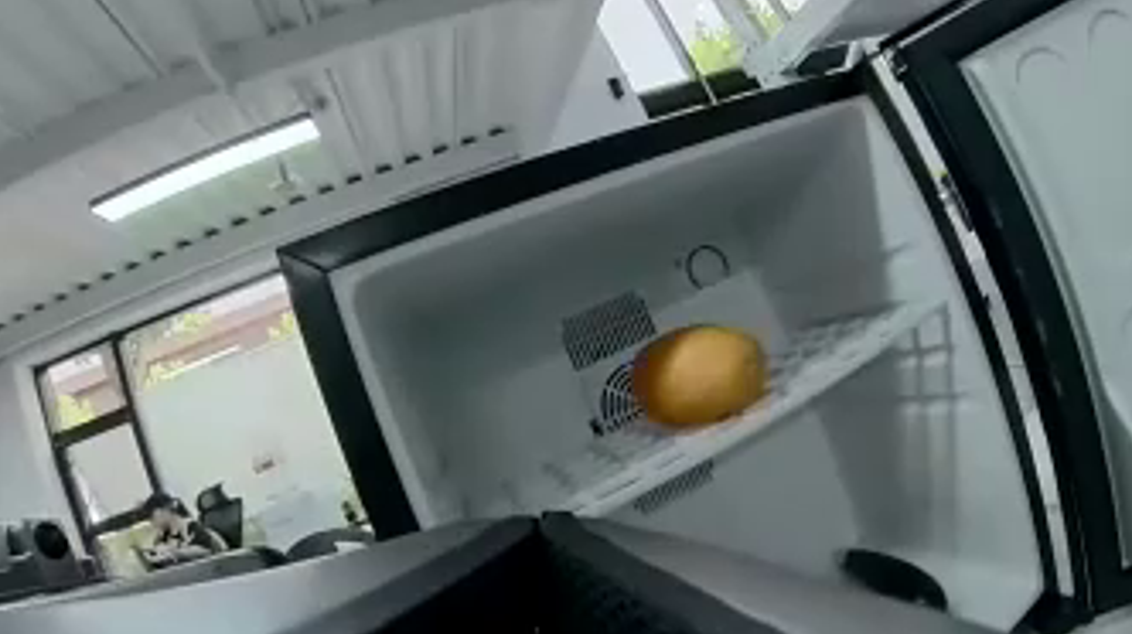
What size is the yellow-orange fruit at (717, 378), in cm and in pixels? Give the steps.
Physical span ≈ 8.2 cm
Endpoints: (632, 378), (768, 378)
Span in the image = 768 − 632 = 136 px
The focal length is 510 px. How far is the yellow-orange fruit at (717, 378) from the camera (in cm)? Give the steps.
Depth = focal length × physical span ÷ span in the image = 510 × 8.2 ÷ 136 = 30.8 cm
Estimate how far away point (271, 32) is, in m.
2.045
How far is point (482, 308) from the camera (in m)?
0.440
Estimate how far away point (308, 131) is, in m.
2.279
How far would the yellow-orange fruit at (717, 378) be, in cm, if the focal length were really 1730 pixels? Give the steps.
Depth = focal length × physical span ÷ span in the image = 1730 × 8.2 ÷ 136 = 104.3 cm
